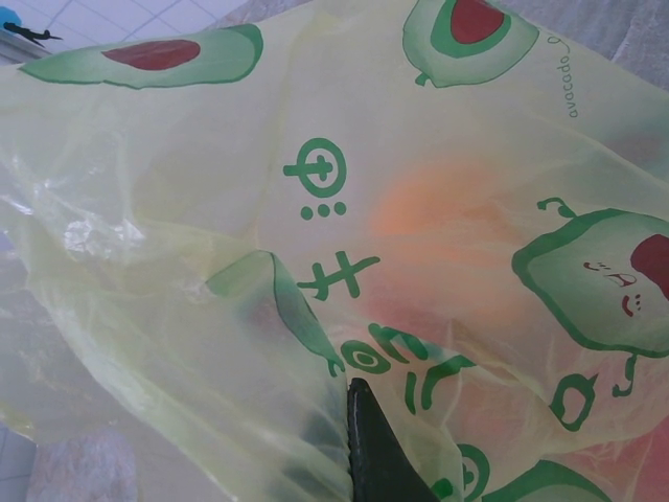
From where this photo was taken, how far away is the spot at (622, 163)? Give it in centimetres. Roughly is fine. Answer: about 20 cm
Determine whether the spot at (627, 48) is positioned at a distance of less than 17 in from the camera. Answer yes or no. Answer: yes
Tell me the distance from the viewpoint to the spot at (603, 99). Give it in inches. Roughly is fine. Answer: about 8 in
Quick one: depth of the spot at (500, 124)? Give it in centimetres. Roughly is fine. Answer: about 21 cm
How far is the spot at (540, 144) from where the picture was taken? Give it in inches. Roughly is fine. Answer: about 8 in
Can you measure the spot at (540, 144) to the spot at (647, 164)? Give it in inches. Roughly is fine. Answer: about 2 in
